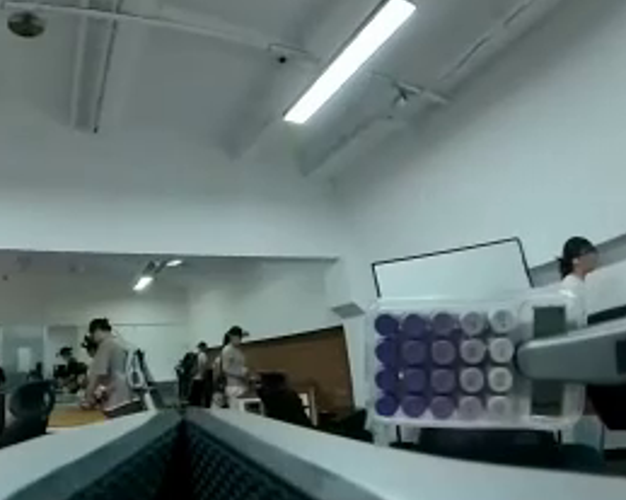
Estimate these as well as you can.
The calculator seen at column 445, row 361 and point column 180, row 83: which of them is farther from the lens?
=> point column 180, row 83
Which of point column 165, row 184 and point column 206, row 298 is at the front, depth-wise?
=> point column 165, row 184
Given point column 97, row 30 and point column 37, row 431, return the one farther from the camera.
=> point column 97, row 30
does point column 450, row 56 sit further than 2.1 m away from the lens
=> Yes.
How far away does point column 153, row 175 sit from the point where this was shot in meters?
=> 3.09
Find the distance between the calculator seen at column 445, row 361 and point column 180, row 83. Give it in meters.
=> 3.15
